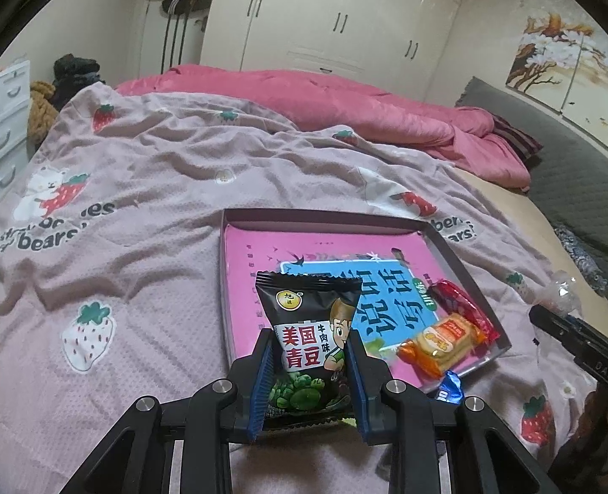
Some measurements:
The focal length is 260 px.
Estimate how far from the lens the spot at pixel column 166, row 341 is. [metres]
0.177 m
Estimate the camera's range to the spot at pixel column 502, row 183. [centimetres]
96.2 cm
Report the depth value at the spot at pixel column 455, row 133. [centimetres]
88.5 cm
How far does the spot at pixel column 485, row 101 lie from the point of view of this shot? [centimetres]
143.2 cm
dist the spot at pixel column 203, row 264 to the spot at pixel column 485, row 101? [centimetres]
224.1 cm
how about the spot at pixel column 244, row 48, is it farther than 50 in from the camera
yep
